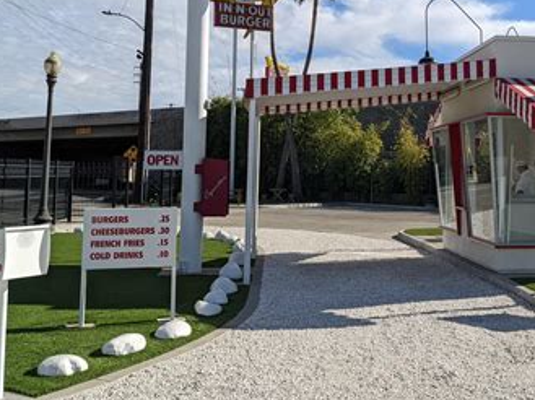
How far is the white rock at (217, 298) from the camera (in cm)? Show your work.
Edges: (205, 294), (228, 301)
Physical span ~ 30.4 cm
Span in the image = sqrt((228 - 205)**2 + (301 - 294)**2) = 24 px
Focal length ~ 660 px
Distance = focal length * physical span / span in the image = 660 * 30.4 / 24 = 836.0 cm
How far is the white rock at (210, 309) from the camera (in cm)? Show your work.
Edges: (193, 306), (221, 312)
Physical span ~ 34.2 cm
Span in the image = sqrt((221 - 193)**2 + (312 - 306)**2) = 29 px
Distance = focal length * physical span / span in the image = 660 * 34.2 / 29 = 778.3 cm
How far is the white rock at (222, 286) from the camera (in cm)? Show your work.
Edges: (213, 281), (238, 289)
Physical span ~ 37.3 cm
Span in the image = sqrt((238 - 213)**2 + (289 - 281)**2) = 26 px
Distance = focal length * physical span / span in the image = 660 * 37.3 / 26 = 946.8 cm
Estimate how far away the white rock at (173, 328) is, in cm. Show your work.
Edges: (153, 334), (192, 327)
Physical span ~ 39.7 cm
Span in the image = sqrt((192 - 153)**2 + (334 - 327)**2) = 40 px
Distance = focal length * physical span / span in the image = 660 * 39.7 / 40 = 655.1 cm
